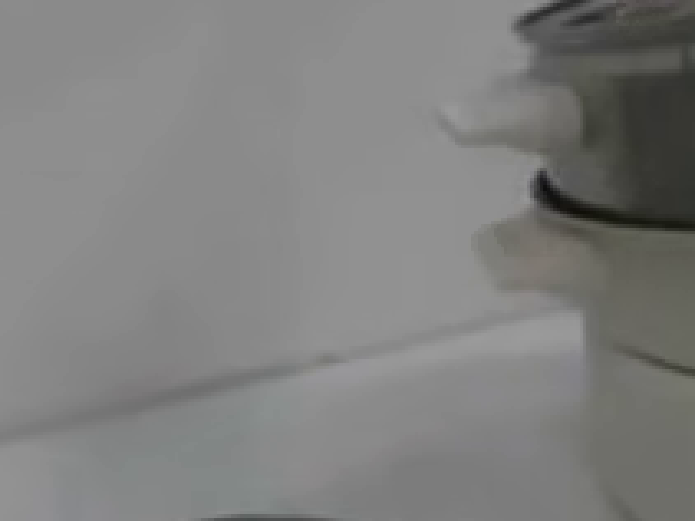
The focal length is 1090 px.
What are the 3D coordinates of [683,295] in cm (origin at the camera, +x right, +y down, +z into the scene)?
(11.5, 1.3, 40.5)

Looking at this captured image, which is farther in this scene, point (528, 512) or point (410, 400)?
point (410, 400)

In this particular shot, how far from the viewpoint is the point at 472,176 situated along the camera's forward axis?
2.545 feet

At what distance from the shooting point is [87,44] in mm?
720

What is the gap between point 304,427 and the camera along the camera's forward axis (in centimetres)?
68.2

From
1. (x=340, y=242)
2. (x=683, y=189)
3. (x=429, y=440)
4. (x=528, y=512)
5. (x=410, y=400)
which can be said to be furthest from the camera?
(x=340, y=242)

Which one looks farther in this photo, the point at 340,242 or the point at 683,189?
the point at 340,242

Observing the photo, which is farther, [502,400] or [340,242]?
[340,242]

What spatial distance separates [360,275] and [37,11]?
0.286 m

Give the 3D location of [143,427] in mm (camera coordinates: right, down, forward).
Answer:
(-141, 115, 733)

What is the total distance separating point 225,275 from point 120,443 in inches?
5.58

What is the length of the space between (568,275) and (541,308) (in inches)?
14.02

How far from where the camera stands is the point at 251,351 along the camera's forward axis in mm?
780

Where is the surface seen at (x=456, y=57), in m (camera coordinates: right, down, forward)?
(0.068, -0.133, 0.757)

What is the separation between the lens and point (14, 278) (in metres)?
0.744

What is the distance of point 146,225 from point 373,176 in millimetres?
160

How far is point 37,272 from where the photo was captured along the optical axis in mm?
745

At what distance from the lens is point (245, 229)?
0.761 m

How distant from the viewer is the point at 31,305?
0.749 meters

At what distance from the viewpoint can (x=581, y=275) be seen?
1.445 ft

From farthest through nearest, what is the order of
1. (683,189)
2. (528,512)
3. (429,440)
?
(429,440) > (528,512) > (683,189)

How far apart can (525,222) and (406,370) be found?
0.275m

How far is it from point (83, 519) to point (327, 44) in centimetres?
35.1
